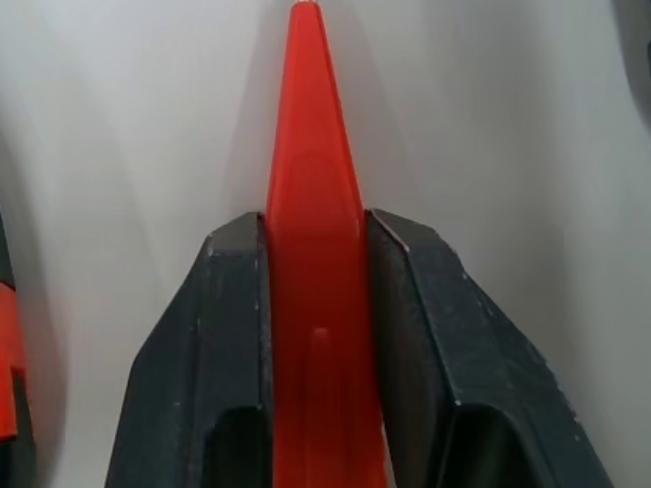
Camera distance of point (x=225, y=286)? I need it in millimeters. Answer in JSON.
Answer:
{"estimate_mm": 73}
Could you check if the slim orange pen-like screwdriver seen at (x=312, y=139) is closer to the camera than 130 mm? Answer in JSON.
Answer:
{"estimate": true}
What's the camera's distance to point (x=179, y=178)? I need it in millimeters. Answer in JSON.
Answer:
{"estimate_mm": 102}
